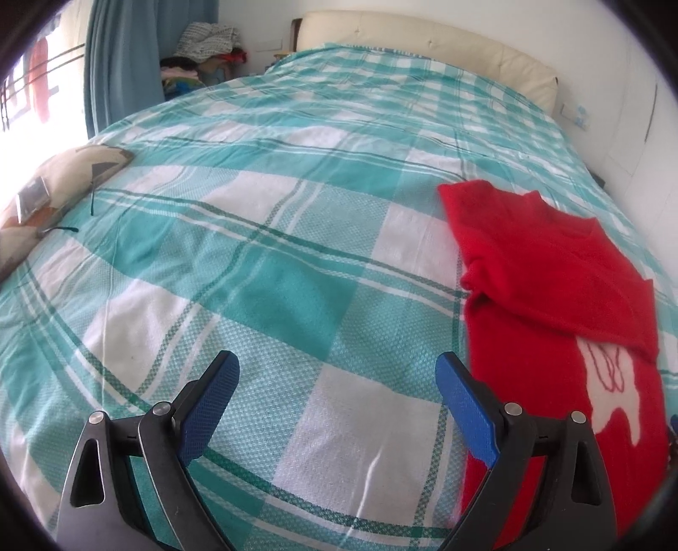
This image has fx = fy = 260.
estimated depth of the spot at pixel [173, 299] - 15.6 centimeters
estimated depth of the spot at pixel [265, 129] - 36.8 centimeters
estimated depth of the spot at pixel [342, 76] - 93.8 centimeters
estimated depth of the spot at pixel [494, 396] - 7.3 centimeters
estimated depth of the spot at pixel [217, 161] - 29.0 centimeters
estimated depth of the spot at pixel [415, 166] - 28.9 centimeters
